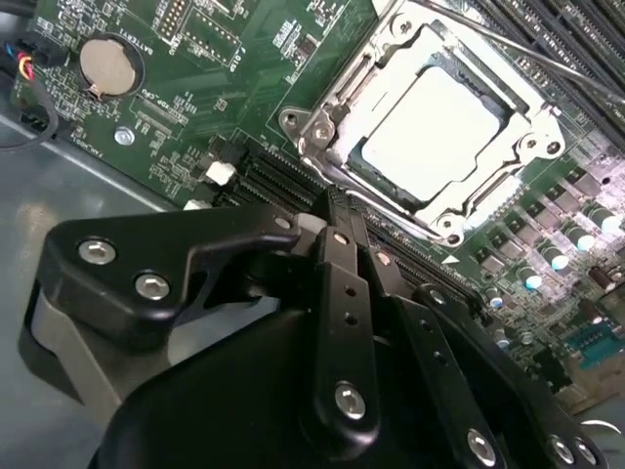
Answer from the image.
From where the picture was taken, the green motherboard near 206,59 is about 145 millimeters away.
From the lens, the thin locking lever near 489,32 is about 136 millimeters away.
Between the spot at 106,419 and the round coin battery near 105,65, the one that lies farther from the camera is the round coin battery near 105,65.
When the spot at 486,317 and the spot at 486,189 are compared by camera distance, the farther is the spot at 486,317.
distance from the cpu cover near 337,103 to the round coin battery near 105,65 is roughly 86 millimeters
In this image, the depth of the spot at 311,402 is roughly 61 millimeters.
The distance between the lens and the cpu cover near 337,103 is 146 millimeters.
